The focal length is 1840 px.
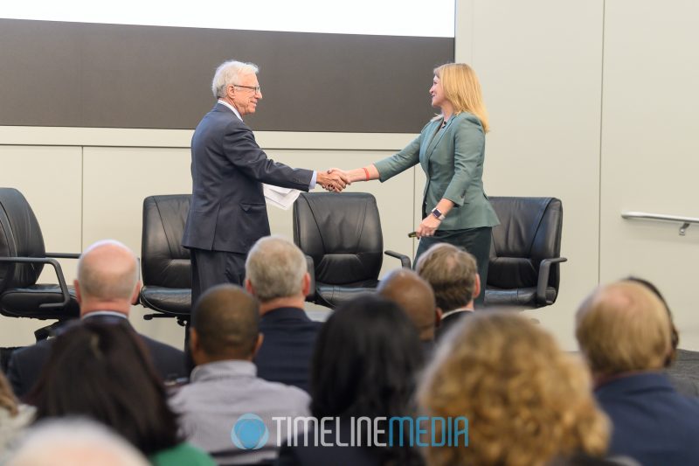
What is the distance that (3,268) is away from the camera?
9.37 m

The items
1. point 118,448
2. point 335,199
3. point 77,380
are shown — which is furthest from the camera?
point 335,199

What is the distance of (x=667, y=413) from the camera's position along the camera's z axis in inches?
135

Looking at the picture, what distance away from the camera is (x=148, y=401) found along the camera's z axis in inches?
111

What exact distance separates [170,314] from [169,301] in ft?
0.79

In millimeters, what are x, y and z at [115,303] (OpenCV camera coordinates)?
(-659, 199, 5180)

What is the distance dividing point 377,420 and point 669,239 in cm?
930

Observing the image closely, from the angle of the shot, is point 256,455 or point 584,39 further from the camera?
point 584,39

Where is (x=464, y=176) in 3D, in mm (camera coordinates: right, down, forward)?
(540, -267, 8633)

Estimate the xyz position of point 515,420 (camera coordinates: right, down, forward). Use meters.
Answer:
(0.21, 0.24, 2.35)

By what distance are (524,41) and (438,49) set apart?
1.94 ft

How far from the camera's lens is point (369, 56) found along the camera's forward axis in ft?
39.3

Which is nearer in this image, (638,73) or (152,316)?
(152,316)

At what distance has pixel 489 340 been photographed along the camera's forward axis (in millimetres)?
2416

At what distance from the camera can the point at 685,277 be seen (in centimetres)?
1250

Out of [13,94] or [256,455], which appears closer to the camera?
[256,455]

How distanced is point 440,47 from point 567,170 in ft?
3.92

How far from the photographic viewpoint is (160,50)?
1137 cm

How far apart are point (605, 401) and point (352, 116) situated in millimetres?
8505

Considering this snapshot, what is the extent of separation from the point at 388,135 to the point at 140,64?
1.72 meters

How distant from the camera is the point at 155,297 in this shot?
9.75m

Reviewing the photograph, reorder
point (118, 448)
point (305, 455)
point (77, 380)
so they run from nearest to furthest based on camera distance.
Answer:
point (118, 448)
point (77, 380)
point (305, 455)

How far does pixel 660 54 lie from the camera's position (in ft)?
40.2
